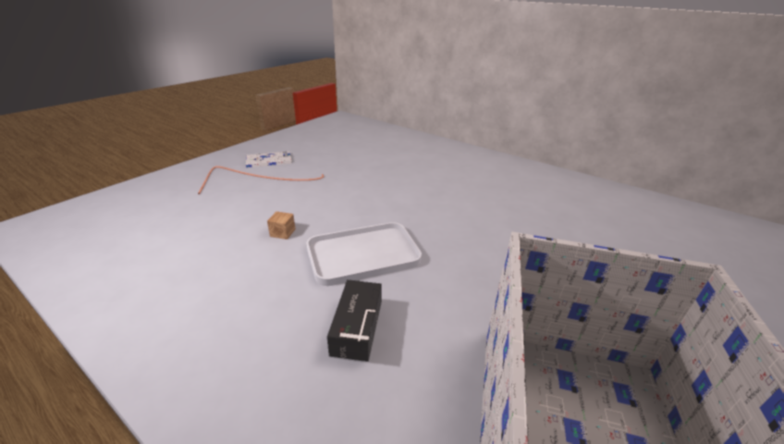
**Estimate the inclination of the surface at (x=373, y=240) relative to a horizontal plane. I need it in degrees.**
about 0 deg

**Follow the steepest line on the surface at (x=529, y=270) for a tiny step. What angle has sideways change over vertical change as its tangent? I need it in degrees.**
about 0 deg

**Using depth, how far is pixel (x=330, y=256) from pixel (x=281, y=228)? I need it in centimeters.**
about 11.7 cm

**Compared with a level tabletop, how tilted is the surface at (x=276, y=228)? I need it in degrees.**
about 89 deg

